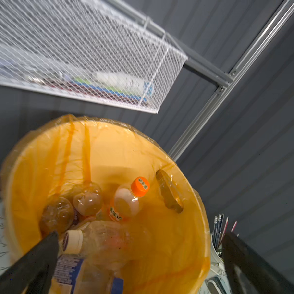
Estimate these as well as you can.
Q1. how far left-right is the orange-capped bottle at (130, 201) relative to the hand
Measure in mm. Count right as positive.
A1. -15

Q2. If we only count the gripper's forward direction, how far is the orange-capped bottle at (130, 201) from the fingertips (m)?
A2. 0.185

